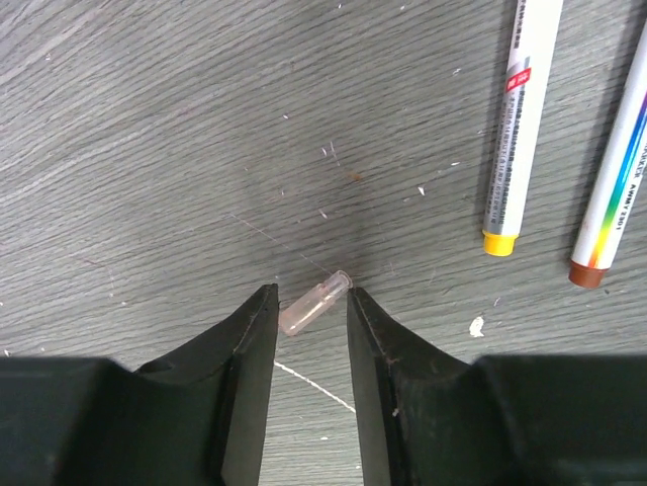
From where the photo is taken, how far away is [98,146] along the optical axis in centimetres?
14.9

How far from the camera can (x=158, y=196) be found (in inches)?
6.00

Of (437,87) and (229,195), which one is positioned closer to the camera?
(437,87)

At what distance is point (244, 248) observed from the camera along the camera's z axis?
154 mm

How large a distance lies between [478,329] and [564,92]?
84mm

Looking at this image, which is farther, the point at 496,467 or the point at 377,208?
the point at 377,208

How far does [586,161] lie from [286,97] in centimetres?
9.4

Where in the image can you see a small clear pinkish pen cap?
(314, 302)

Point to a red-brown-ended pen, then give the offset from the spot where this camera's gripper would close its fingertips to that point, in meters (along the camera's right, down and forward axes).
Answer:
(612,172), offset (0.084, -0.039, -0.040)

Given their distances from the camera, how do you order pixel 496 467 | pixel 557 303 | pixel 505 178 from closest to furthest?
pixel 496 467 < pixel 505 178 < pixel 557 303

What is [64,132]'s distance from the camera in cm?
14.9

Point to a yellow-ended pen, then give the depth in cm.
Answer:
[511,133], 11.3 cm

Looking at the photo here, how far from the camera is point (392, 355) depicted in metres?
0.08

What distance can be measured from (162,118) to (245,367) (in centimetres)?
10.0

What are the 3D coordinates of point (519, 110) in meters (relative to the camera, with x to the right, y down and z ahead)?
(0.055, -0.038, 0.109)

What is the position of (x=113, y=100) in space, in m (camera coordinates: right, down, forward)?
(-0.073, -0.052, 0.140)

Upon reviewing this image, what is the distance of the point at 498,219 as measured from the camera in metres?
0.12

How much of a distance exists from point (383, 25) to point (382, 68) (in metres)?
0.01

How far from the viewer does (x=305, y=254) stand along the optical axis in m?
0.15

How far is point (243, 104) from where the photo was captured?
13.1cm
